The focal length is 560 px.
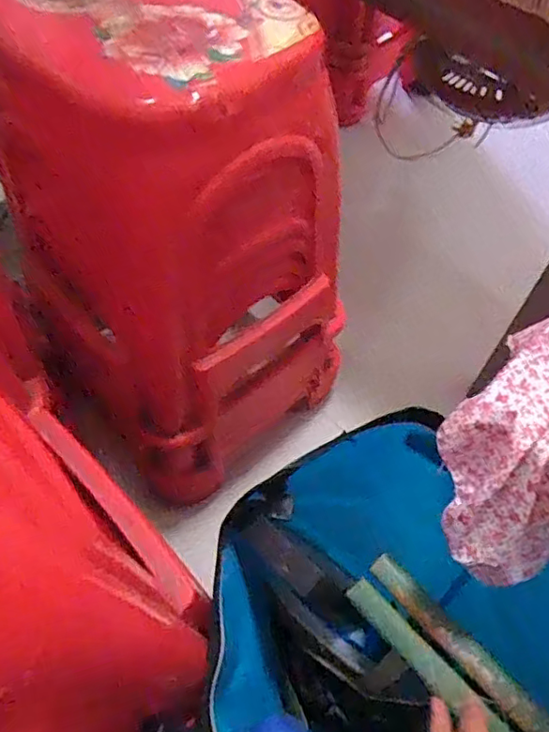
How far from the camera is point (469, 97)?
1.047 m

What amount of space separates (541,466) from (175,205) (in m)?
0.400

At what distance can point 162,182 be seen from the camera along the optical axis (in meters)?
0.528

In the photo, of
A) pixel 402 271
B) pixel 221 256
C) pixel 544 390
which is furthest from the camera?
pixel 402 271

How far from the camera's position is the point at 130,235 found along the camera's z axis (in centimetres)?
57.1

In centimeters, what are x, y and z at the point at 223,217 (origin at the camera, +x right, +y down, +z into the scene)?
(-5.2, -15.5, 58.4)

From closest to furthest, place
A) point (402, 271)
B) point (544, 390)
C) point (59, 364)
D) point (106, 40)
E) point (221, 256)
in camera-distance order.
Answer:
1. point (544, 390)
2. point (106, 40)
3. point (221, 256)
4. point (59, 364)
5. point (402, 271)

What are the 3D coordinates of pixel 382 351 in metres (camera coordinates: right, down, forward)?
(0.344, -0.047, 1.766)

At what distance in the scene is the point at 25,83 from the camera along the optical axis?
0.480 m

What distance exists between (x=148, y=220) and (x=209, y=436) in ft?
1.198

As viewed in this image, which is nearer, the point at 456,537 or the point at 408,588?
the point at 456,537

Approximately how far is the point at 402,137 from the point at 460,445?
1.395 metres

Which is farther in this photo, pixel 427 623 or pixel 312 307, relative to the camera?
pixel 312 307

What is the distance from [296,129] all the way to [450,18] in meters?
0.679

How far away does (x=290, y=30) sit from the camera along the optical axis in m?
0.536

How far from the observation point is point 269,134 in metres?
0.547

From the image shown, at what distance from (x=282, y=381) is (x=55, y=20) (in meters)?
0.537

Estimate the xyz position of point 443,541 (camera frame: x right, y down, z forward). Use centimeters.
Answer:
(19.5, 20.3, 64.1)

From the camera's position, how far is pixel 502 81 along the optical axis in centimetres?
101.6

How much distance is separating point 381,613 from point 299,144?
477mm

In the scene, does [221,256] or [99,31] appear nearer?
[99,31]

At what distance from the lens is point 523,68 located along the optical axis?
985 millimetres

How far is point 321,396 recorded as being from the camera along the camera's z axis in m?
1.036
